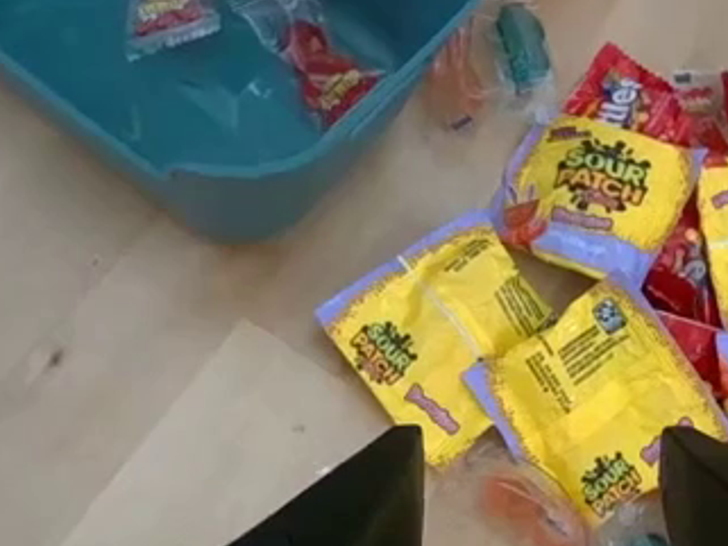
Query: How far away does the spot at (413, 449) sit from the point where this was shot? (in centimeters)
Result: 10 cm.
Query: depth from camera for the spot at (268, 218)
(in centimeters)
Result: 26 cm.
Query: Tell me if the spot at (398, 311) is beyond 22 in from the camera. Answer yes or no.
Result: No.
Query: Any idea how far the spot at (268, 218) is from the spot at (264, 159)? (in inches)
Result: 2 in.
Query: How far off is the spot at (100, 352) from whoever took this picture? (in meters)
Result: 0.26 m.
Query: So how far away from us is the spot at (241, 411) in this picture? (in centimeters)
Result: 26 cm.
